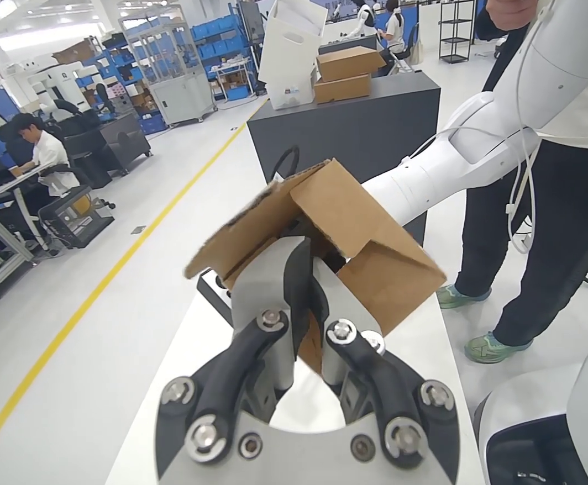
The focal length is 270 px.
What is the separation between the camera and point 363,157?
3.648 ft

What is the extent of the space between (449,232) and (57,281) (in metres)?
3.05

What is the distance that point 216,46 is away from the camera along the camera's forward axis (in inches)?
230.84

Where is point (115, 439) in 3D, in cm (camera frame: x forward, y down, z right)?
(108.6, 86.9, -79.9)

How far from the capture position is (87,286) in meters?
2.03

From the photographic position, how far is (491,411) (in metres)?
0.64

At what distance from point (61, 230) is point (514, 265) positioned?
351.0 centimetres

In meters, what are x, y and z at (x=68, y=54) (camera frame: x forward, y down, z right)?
(5.228, -3.736, -4.466)

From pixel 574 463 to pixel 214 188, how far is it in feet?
10.11

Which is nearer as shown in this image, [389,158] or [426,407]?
[426,407]

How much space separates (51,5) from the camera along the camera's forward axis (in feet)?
16.96

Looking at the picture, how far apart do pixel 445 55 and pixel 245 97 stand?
14.221 ft

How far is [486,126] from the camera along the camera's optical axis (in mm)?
347

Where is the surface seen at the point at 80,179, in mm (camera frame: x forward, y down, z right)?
(2955, -693, -2346)

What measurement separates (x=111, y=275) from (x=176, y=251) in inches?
20.85

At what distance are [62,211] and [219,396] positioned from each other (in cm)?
317.7

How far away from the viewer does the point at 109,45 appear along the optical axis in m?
5.30

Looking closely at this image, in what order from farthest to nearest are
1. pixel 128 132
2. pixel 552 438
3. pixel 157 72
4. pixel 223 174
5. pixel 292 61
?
pixel 157 72
pixel 128 132
pixel 223 174
pixel 292 61
pixel 552 438

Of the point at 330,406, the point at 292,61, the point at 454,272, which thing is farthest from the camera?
the point at 454,272

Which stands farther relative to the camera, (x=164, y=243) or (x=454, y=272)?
(x=164, y=243)

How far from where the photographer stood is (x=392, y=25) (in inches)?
166.31

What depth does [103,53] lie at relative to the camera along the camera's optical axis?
519.9 centimetres
